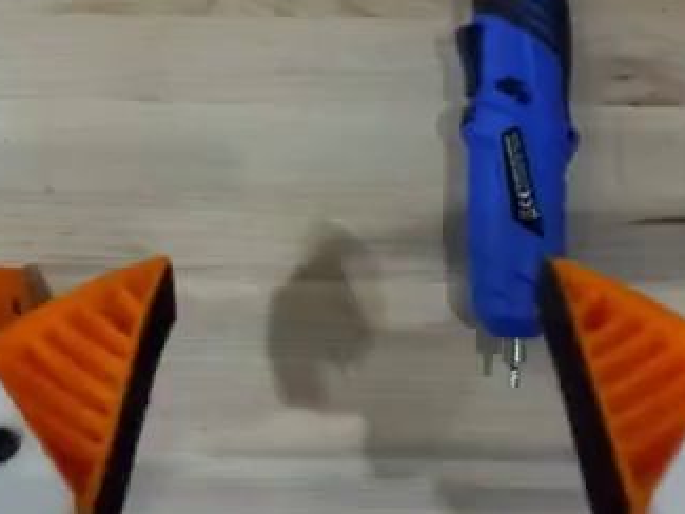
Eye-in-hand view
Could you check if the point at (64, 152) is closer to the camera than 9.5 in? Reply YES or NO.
NO
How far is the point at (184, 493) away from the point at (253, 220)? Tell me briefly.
The distance is about 5.7 in.
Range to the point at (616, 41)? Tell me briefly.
15.5 in or so.
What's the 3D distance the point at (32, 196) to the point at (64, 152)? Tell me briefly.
1.1 in or so.
